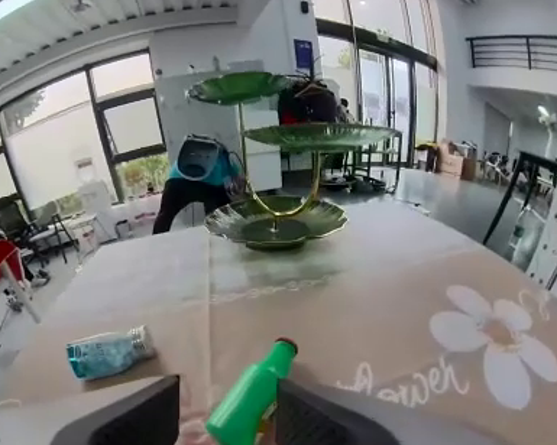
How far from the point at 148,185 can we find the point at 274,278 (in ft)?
11.351

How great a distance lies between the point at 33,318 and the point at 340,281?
1732 millimetres

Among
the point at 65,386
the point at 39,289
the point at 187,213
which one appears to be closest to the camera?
the point at 65,386

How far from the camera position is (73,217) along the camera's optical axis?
2.403 meters

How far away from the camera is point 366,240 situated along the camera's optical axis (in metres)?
0.399

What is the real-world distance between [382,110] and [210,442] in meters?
5.266

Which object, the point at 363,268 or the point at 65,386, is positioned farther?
the point at 363,268

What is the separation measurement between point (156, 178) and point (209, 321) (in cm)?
347.7

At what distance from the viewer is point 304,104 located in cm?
281.8

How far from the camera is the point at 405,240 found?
400 mm

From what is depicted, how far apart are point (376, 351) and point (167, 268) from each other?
1.032ft

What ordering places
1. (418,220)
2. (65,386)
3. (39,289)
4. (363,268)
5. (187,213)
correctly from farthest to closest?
(187,213), (39,289), (418,220), (363,268), (65,386)

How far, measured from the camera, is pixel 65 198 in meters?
2.503

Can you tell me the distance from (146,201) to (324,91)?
2.749 metres

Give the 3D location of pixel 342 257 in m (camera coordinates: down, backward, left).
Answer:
(0.052, -0.339, -0.099)

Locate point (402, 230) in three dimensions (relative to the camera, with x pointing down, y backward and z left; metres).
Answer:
(0.008, -0.444, -0.257)

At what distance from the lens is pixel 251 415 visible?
101mm

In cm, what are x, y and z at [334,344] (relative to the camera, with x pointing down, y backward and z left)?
(11.0, -18.5, -5.7)

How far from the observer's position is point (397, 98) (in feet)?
14.167

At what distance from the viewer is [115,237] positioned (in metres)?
2.507

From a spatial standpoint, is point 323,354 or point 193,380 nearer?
point 193,380

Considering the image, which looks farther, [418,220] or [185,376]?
[418,220]

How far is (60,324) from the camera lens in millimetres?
182
